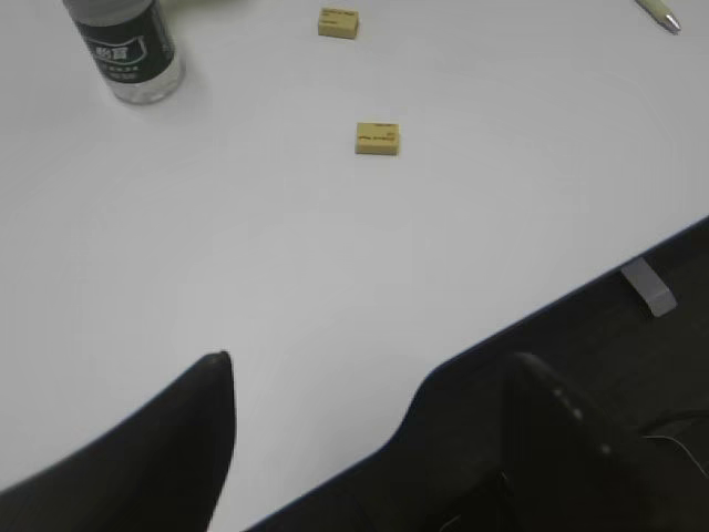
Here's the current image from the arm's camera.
How much further along its pointing direction must the tool tip go to reach the level of the bottle?
A) 29.6 centimetres
B) 20.0 centimetres
A
How much up or down, in gripper terms, separates the jaws' aim from the bottle?
A) 7.7 centimetres up
B) 7.7 centimetres down
A
For alignment with the bottle, what lateral step should the arm take?
A) 15.9 centimetres to the left
B) 15.9 centimetres to the right
A
